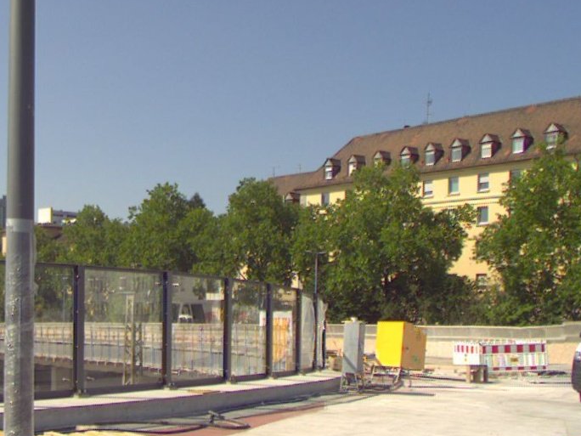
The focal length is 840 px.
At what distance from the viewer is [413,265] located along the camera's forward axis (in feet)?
268

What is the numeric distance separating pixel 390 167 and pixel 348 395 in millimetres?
69401

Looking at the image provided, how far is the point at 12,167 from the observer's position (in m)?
5.40

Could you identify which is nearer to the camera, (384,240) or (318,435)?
(318,435)

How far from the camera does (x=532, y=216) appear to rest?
7559 centimetres

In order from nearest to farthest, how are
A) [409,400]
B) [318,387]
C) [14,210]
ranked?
[14,210]
[409,400]
[318,387]

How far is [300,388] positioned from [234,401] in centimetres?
281

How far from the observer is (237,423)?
1146 cm

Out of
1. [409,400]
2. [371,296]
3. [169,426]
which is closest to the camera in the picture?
[169,426]

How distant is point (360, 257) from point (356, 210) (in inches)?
199

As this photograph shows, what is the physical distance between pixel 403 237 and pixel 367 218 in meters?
5.20

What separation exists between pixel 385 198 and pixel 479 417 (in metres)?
69.2

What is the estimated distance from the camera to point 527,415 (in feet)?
48.5

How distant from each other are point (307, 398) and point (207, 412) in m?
3.29

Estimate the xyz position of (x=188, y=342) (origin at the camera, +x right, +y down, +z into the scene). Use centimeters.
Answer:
(-487, 580, 4102)

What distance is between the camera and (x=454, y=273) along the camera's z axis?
7897 centimetres

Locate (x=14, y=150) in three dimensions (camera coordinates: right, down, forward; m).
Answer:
(-1.80, -0.45, 5.38)

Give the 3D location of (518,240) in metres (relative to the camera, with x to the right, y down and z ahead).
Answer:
(18.59, 2.08, 78.40)

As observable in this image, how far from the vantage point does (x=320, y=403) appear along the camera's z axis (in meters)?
14.7

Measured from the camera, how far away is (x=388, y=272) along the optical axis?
78.9 m

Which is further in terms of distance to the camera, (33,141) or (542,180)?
(542,180)

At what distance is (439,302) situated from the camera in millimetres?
77913

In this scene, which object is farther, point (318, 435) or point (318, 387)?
point (318, 387)
